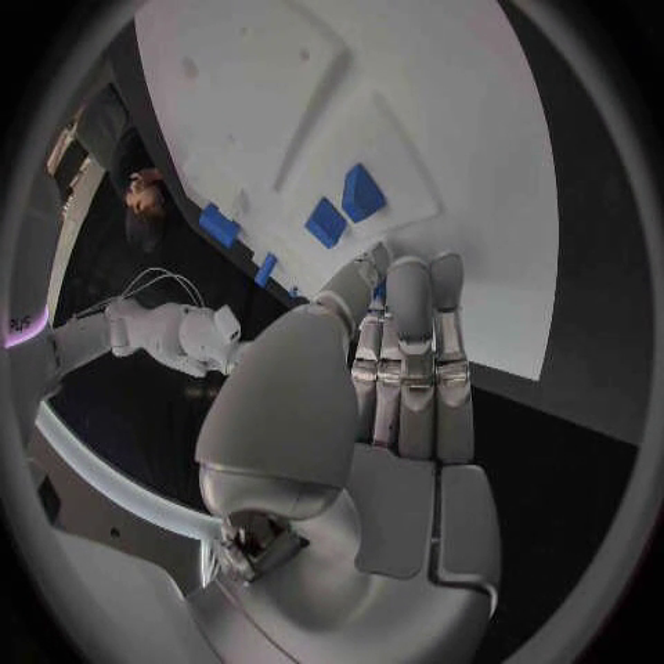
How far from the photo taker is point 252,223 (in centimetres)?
21.1

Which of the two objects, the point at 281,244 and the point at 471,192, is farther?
the point at 281,244

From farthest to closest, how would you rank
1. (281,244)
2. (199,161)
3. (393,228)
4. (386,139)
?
1. (281,244)
2. (199,161)
3. (393,228)
4. (386,139)

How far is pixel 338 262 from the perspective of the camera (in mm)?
175

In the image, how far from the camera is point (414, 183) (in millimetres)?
68

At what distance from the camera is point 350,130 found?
63 millimetres

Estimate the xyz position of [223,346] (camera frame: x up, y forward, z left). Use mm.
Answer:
(-19, 278, 184)

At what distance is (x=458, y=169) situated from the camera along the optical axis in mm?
56

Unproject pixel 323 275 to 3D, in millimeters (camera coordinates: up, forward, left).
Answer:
(55, 225, 14)

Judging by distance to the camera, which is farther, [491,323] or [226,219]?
[226,219]

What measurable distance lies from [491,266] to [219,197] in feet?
0.807

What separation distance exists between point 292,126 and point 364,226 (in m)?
0.062

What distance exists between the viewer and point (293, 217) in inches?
5.95

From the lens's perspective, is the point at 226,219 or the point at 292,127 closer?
the point at 292,127

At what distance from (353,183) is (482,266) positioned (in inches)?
3.12

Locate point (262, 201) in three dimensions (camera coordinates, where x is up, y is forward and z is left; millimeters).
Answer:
(101, 155, 69)

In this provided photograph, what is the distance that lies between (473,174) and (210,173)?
0.218 metres

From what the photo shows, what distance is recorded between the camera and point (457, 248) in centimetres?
8.7

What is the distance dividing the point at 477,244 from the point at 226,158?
0.188m

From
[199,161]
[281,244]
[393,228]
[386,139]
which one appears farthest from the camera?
[281,244]

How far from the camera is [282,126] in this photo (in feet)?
0.235

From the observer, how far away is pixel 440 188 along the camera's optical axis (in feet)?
0.222

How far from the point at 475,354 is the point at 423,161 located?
0.546 ft
